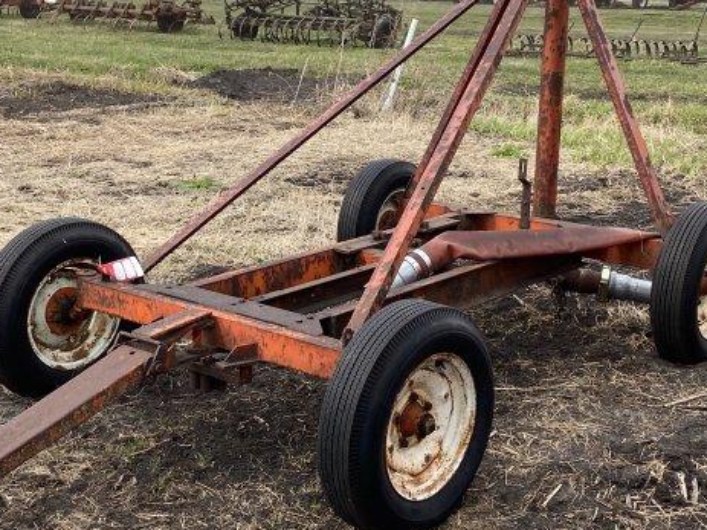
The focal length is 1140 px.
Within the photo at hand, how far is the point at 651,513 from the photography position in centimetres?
380

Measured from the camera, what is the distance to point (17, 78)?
1525 centimetres

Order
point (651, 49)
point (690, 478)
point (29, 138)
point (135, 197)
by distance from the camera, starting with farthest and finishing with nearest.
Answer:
point (651, 49) → point (29, 138) → point (135, 197) → point (690, 478)

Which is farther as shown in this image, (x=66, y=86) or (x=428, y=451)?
(x=66, y=86)

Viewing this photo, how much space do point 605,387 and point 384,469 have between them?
71.8 inches

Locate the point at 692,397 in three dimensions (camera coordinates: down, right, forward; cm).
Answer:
(55, 141, 484)

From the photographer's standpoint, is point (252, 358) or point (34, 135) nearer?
point (252, 358)

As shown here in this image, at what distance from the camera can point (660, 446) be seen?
14.2 ft

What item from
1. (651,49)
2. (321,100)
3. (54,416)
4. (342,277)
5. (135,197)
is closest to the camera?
(54,416)

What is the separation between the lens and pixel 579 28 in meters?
29.5

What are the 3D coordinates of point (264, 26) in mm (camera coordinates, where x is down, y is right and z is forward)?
(-5810, -2164, 27468)

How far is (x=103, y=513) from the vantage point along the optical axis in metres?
3.68

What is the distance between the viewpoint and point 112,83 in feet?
49.7

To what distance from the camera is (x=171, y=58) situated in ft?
67.3

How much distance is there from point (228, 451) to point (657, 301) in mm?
2001

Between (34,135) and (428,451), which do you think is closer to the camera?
(428,451)

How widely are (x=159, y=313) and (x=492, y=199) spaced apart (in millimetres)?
4873

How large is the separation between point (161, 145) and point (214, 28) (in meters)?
21.1

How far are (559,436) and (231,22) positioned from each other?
81.6 feet

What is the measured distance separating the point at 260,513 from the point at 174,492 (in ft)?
1.06

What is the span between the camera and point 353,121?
12.0 metres

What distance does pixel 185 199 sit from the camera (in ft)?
27.4

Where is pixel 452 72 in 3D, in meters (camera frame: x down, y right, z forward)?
(-3.15, 1.62, 18.61)
